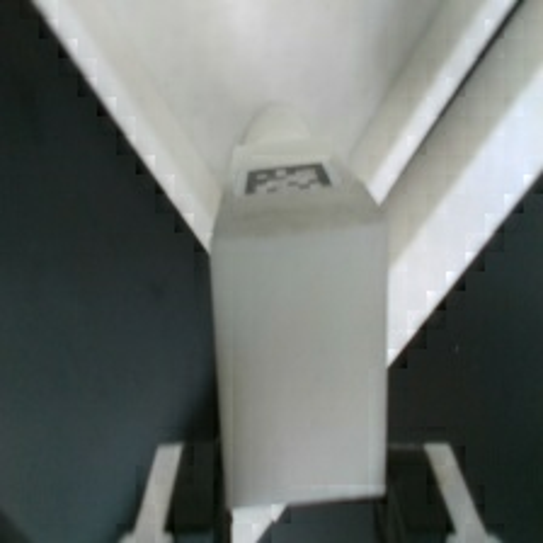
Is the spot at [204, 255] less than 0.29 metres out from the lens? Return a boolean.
True
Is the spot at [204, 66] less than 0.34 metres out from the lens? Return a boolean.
True
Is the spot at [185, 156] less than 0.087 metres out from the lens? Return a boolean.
False
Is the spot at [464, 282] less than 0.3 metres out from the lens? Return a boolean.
True
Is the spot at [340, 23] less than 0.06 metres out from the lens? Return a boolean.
False
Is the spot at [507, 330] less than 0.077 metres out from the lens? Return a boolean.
False
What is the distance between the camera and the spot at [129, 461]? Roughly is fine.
0.20 metres
